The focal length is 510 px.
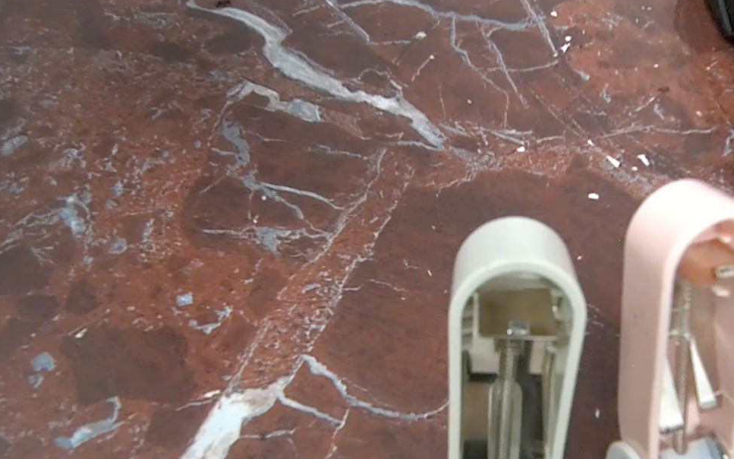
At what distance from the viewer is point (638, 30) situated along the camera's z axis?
0.681 feet

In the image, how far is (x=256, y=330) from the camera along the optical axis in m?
0.158

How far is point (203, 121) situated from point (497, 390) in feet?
0.517

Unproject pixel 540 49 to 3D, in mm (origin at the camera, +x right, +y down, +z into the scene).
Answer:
(72, -69, 208)

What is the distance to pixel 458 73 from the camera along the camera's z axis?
20.6 cm

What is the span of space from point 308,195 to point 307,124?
3.0 cm

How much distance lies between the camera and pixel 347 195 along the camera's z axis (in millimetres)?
180

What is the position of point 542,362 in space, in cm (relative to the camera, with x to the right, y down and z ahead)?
(3.0, 2.1, 8.1)

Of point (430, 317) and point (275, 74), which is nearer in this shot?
point (430, 317)

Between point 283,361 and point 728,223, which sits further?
point 283,361

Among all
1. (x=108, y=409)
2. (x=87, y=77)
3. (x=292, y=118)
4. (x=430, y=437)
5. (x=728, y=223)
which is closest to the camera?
(x=728, y=223)

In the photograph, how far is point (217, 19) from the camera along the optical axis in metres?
0.239

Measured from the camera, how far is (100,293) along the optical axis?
173 mm

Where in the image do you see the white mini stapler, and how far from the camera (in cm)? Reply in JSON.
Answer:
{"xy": [519, 251], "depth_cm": 7.8}

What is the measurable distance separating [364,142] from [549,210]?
0.070 m

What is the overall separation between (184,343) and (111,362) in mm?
19

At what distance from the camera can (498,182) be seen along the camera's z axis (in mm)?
175

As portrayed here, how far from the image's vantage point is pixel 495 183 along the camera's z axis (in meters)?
0.174
